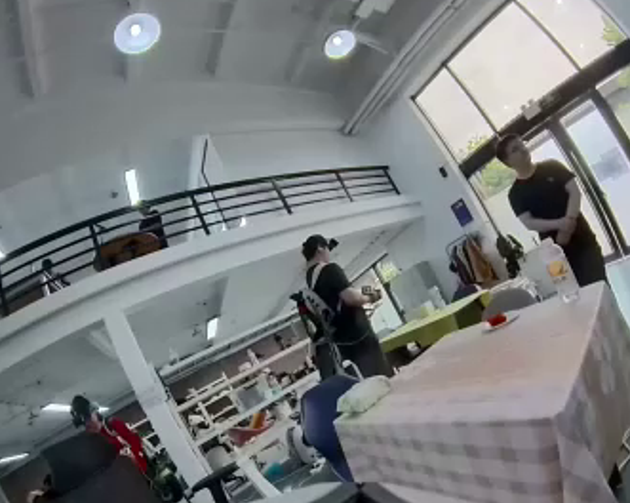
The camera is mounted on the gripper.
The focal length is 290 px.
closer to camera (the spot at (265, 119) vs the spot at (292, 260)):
spot at (292, 260)
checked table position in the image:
(512, 404)
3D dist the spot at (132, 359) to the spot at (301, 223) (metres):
2.68
